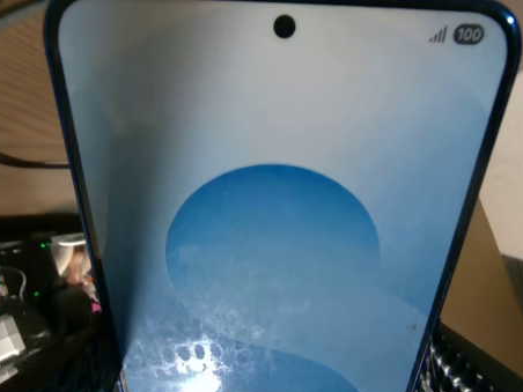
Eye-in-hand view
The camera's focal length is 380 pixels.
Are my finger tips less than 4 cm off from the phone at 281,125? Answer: No
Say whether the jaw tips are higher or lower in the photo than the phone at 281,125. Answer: Lower
